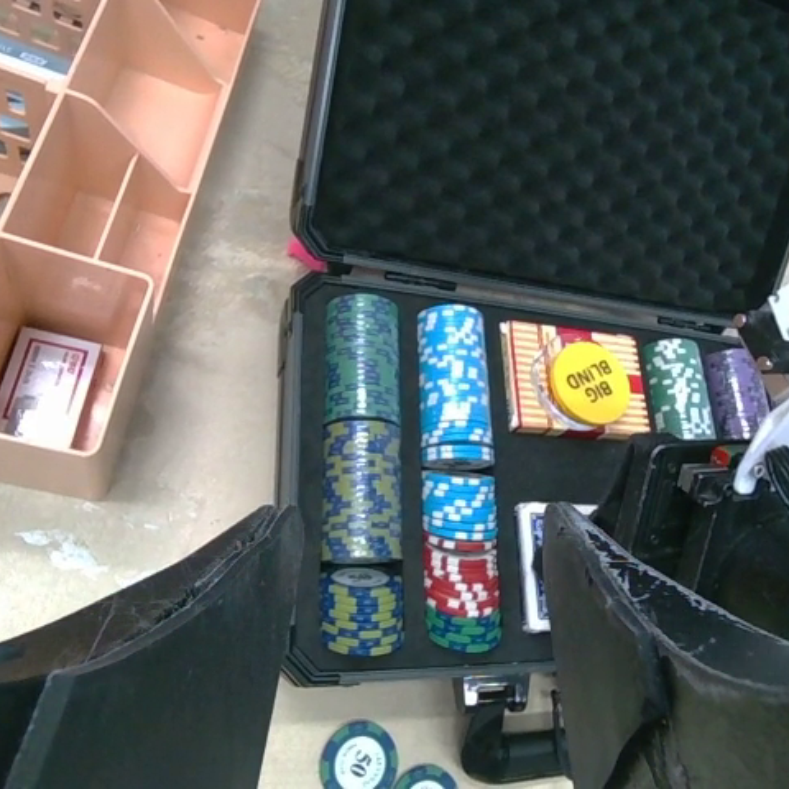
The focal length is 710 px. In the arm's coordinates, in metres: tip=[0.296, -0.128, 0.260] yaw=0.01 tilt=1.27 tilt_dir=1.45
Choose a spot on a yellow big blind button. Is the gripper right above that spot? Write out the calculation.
Yellow big blind button: pixel (587, 382)
Where the gripper would land: (246, 628)
Gap right in the picture ≈ 0.158 m
Gap up in the picture ≈ 0.131 m
Picture right, in the arm's axes = (cos(yaw), sin(yaw)) = (cos(0.01), sin(0.01)) = (1.000, 0.010)
Picture up, in the arm's axes = (-sin(yaw), cos(yaw)) = (-0.010, 1.000)
Move = gap right × picture right + gap up × picture up = 0.158 × (1.000, 0.010) + 0.131 × (-0.010, 1.000) = (0.157, 0.133) m
New position = tip + move = (0.296, -0.128) + (0.157, 0.133) = (0.453, 0.005) m
Distance to move = √(0.157² + 0.133²) = 0.206 m
Lined up (within 0.02 m)? 0.206 ≥ 0.02, so no
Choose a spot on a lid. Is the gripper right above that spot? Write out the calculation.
Lid: pixel (564, 147)
Where the gripper would land: (246, 628)
Gap right in the picture ≈ 0.139 m
Gap up in the picture ≈ 0.273 m
Picture right, in the arm's axes = (cos(yaw), sin(yaw)) = (cos(0.01), sin(0.01)) = (1.000, 0.010)
Picture up, in the arm's axes = (-sin(yaw), cos(yaw)) = (-0.010, 1.000)
Move = gap right × picture right + gap up × picture up = 0.139 × (1.000, 0.010) + 0.273 × (-0.010, 1.000) = (0.136, 0.274) m
New position = tip + move = (0.296, -0.128) + (0.136, 0.274) = (0.432, 0.146) m
Distance to move = √(0.136² + 0.274²) = 0.306 m
Lined up (within 0.02 m)? 0.306 ≥ 0.02, so no
